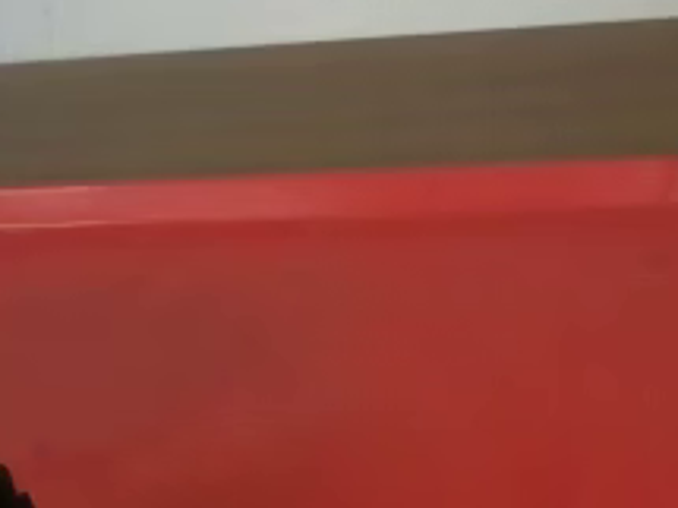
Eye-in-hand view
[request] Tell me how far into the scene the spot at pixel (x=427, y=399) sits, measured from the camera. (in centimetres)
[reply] 36.6 centimetres
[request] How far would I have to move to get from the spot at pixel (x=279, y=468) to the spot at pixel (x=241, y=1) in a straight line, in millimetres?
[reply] 375 millimetres
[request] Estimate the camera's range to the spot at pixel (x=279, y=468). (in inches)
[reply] 13.9 inches
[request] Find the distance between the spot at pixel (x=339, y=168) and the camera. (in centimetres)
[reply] 51.3 centimetres
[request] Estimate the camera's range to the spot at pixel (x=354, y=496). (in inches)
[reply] 13.2 inches
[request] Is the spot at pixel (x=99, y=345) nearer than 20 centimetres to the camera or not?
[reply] no
